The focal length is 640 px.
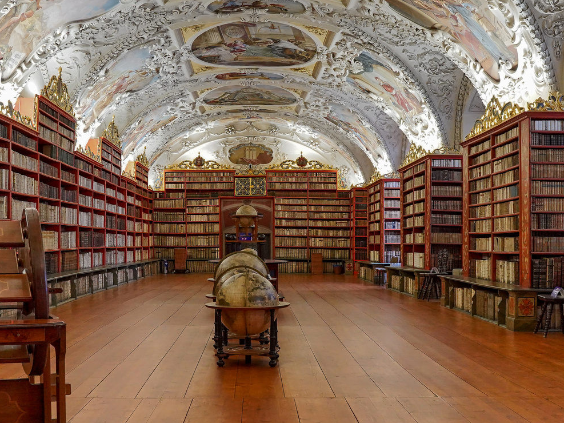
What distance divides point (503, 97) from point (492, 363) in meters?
6.08

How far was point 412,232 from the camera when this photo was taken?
17.3 meters

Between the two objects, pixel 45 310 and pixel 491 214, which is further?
pixel 491 214

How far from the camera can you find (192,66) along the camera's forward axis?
17.6 meters

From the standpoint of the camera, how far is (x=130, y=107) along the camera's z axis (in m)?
19.5

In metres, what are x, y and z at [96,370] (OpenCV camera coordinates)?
(-1.87, 1.60, 6.39)

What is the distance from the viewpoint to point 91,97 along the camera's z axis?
616 inches

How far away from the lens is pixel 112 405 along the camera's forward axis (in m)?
5.08

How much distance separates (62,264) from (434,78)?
9.52 meters

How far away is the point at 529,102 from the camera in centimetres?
1063

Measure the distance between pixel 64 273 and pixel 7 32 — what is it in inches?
212

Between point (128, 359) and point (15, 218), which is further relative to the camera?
point (15, 218)

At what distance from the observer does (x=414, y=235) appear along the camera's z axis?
16996 millimetres

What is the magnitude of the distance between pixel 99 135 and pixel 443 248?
383 inches

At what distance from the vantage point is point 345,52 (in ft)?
51.1

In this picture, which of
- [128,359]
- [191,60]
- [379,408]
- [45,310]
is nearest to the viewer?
[45,310]

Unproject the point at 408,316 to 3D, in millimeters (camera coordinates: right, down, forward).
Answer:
(2204, 1831, 11341)

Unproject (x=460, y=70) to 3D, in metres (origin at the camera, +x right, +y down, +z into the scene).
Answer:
(4.08, -3.24, 14.71)

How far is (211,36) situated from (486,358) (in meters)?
10.7

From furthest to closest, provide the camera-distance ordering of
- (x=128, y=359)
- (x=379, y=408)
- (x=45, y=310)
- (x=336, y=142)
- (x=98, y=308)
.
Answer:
(x=336, y=142) > (x=98, y=308) > (x=128, y=359) > (x=379, y=408) > (x=45, y=310)

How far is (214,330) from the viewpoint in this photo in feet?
29.7

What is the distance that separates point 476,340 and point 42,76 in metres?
9.83

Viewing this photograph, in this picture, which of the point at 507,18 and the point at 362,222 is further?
the point at 362,222
